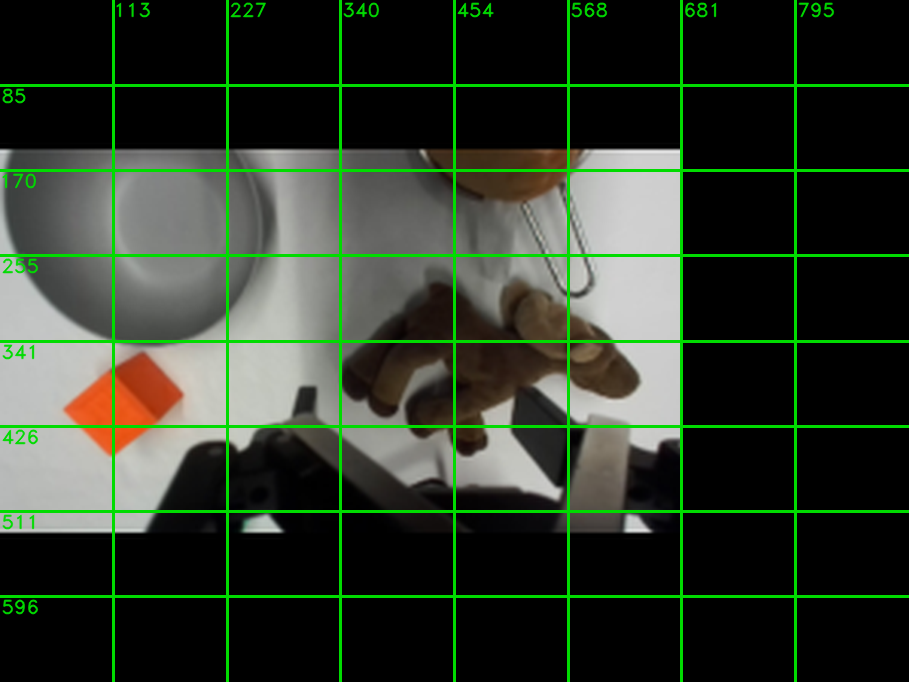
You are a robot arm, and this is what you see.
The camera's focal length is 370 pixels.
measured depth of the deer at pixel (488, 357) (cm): 28.4
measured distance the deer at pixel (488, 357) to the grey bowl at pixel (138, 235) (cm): 29.9
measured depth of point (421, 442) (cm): 35.3
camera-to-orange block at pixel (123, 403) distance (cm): 29.2
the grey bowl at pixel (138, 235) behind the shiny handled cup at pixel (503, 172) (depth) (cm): 8.6
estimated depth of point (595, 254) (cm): 30.6
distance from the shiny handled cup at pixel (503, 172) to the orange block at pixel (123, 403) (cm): 31.7
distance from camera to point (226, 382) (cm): 33.9
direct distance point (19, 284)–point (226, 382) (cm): 19.4
